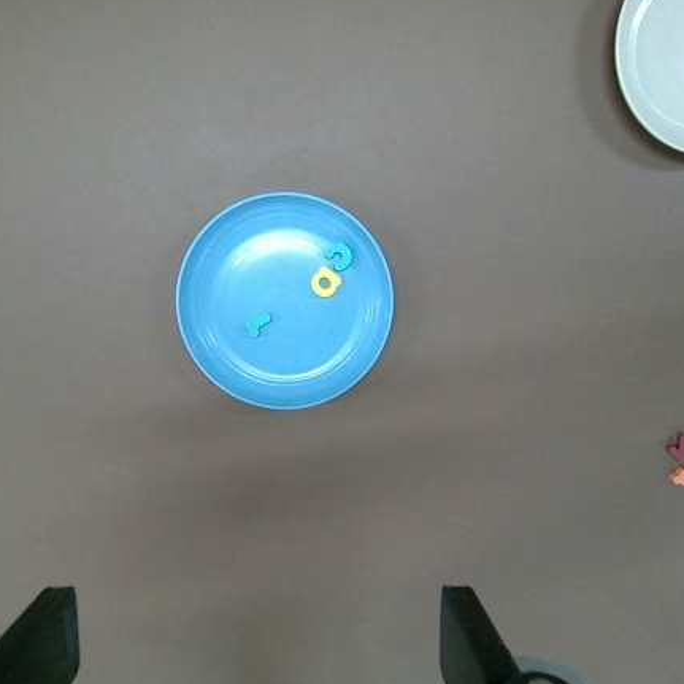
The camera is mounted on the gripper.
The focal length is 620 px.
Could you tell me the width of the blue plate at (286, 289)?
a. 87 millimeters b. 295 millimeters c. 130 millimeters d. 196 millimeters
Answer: d. 196 millimeters
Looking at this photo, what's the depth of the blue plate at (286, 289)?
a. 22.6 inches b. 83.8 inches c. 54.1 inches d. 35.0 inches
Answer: a. 22.6 inches
